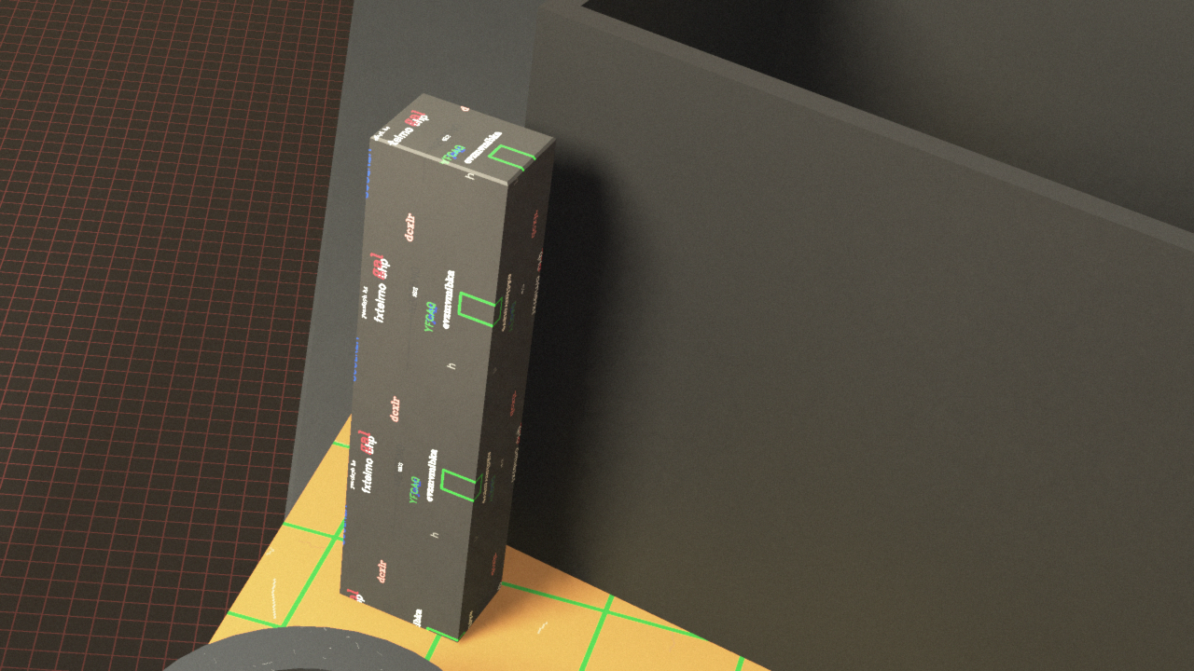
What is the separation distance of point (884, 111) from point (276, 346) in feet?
5.24

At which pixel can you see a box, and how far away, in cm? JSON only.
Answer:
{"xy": [441, 360], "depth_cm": 71.4}

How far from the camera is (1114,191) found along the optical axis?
0.84 m

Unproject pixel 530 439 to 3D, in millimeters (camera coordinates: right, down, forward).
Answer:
(-24, 37, 792)

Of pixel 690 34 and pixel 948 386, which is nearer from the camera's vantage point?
pixel 948 386

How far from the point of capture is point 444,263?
0.69 m

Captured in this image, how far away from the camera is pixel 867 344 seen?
69.8 centimetres

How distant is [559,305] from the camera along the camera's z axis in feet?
2.48

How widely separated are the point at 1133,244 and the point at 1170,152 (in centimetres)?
20.4

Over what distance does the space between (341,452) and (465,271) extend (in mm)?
186

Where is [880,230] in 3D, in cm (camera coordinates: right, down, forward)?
(8.7, -3.2, 67.6)

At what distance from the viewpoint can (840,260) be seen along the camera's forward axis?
688 millimetres

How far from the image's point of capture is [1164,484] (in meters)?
0.67

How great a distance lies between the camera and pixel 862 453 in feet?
2.36

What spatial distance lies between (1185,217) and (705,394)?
217 millimetres

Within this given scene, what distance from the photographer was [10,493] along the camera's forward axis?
2158 millimetres

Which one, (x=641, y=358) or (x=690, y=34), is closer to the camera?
(x=641, y=358)
